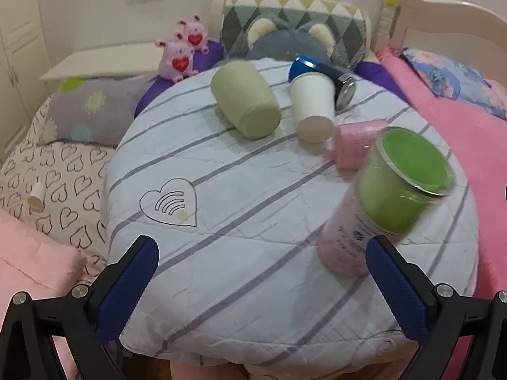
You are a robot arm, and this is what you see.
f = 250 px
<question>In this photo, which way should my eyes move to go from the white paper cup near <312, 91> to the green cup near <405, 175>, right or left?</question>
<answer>Right</answer>
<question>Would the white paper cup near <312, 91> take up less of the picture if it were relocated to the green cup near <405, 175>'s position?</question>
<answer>No</answer>
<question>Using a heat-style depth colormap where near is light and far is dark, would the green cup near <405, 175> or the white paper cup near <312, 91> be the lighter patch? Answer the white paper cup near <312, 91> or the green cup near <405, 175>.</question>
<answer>The green cup</answer>
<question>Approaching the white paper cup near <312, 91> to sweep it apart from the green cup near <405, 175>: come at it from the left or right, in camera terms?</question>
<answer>Right</answer>
